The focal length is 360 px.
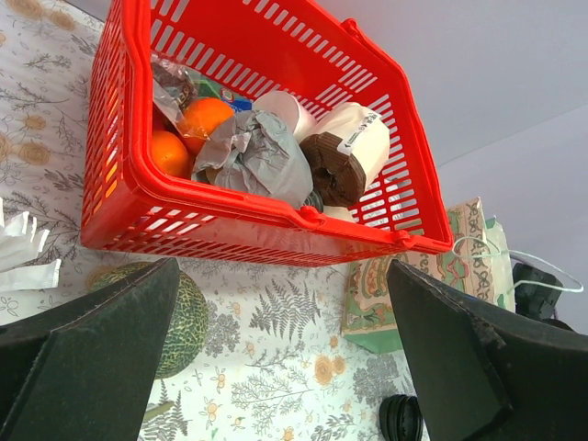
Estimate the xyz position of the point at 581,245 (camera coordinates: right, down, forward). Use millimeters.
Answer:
(590, 44, 713)

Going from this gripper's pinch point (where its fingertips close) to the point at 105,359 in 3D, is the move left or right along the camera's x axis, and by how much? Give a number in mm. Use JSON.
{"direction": "left", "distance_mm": 45}

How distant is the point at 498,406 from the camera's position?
7.2 cm

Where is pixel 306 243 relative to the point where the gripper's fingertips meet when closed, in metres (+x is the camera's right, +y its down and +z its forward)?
(0.024, 0.005, 0.265)

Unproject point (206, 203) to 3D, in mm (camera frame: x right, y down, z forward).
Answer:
(-53, -13, 236)

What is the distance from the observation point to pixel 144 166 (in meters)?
0.210

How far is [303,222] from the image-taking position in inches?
11.22

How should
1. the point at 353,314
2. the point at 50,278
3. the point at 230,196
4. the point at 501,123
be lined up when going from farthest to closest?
the point at 501,123 → the point at 353,314 → the point at 230,196 → the point at 50,278

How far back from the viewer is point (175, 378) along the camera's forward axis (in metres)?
0.419

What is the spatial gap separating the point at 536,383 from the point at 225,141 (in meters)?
0.368

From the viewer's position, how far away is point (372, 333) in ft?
2.016

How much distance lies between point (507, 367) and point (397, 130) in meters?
0.551

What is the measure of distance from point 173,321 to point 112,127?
176mm

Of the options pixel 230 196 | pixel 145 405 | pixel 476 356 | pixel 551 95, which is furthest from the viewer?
pixel 551 95

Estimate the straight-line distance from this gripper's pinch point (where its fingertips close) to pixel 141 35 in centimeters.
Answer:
18.9

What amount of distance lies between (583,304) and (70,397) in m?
0.882

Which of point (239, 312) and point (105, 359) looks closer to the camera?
point (105, 359)

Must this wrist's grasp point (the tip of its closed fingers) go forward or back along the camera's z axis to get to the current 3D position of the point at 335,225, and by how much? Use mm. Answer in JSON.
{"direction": "forward", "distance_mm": 177}

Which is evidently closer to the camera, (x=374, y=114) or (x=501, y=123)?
(x=374, y=114)

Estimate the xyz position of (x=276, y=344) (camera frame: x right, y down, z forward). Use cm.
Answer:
(-1.6, 17.9, 53.7)

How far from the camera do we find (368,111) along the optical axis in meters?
0.517

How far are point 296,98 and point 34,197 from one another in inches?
15.71

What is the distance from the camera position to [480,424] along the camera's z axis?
0.080m

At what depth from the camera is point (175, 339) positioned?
0.313m

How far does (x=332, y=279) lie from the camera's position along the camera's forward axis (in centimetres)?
67.5

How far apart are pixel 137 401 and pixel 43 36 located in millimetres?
503

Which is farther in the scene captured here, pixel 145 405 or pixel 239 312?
pixel 239 312
